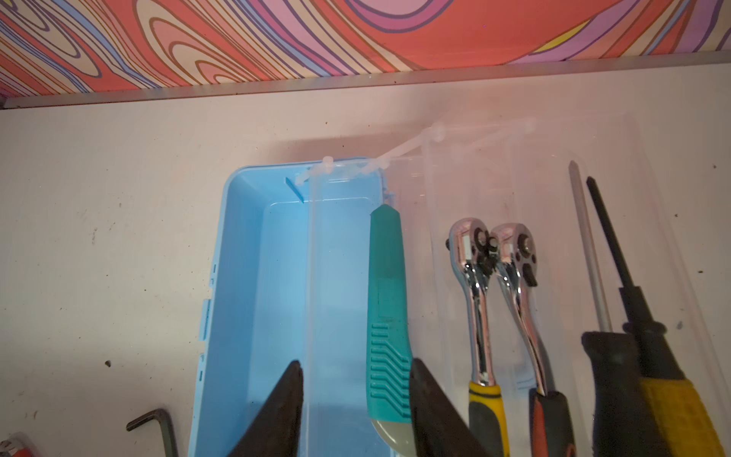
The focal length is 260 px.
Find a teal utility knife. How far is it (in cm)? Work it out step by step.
Pixel: (387, 316)
Endpoints: (367, 332), (408, 330)
Size in pixels = √((408 - 367)² + (332 - 330)²) = 41 px
Physical size ≈ 2.9 cm
Depth = focal length × physical size / size in pixels = 260 × 2.9 / 41 = 18.4 cm
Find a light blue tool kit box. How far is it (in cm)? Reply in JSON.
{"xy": [257, 296], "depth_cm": 29.1}
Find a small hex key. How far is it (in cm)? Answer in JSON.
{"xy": [165, 427], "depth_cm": 26.6}
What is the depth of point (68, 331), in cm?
32.0
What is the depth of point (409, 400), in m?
0.091
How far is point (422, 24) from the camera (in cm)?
30.8
